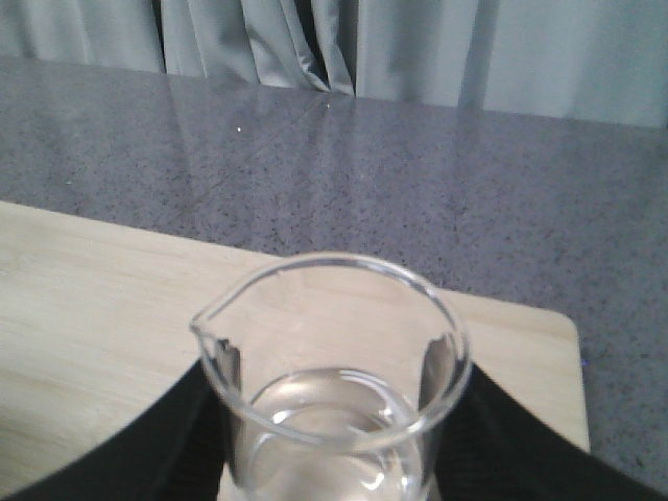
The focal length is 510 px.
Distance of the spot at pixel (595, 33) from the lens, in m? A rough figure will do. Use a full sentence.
The spot at pixel (595, 33) lies at roughly 0.45 m from the camera.

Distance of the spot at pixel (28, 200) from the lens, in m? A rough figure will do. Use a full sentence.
The spot at pixel (28, 200) lies at roughly 0.33 m from the camera.

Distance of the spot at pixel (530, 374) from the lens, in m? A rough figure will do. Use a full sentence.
The spot at pixel (530, 374) lies at roughly 0.18 m from the camera.

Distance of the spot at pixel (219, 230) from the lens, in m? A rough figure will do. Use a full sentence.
The spot at pixel (219, 230) lies at roughly 0.30 m from the camera.

